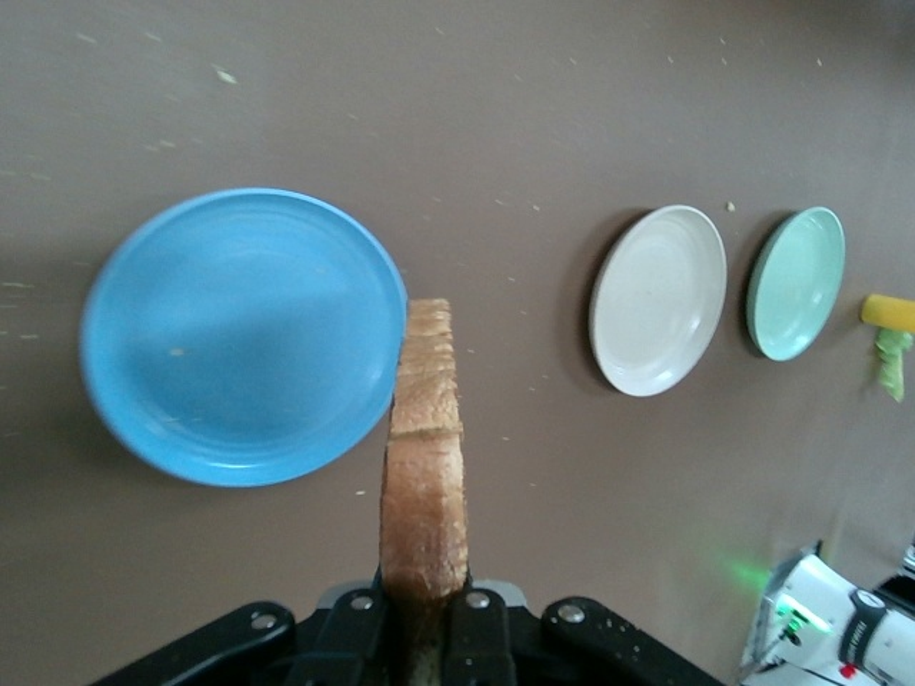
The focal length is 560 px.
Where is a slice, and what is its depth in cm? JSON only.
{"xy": [425, 459], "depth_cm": 12.2}
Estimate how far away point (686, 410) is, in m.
0.687
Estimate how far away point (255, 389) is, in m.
0.380
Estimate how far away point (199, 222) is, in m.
0.324
